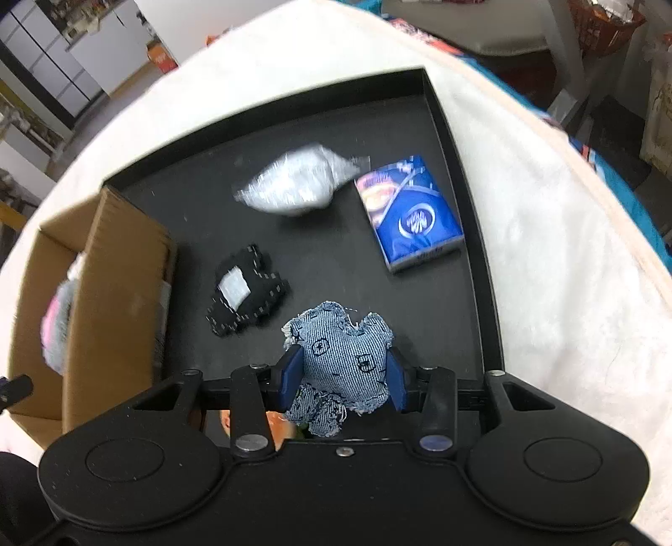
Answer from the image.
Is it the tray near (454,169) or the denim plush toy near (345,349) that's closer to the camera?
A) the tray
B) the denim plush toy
B)
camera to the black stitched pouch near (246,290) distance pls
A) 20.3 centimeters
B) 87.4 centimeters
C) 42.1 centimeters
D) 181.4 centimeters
A)
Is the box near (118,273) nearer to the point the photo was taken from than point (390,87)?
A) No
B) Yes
B)
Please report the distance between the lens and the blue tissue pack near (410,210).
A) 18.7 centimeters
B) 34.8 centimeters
A)
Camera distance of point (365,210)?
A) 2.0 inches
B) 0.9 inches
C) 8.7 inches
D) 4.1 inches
C)
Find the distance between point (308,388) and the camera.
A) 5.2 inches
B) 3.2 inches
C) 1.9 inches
A)
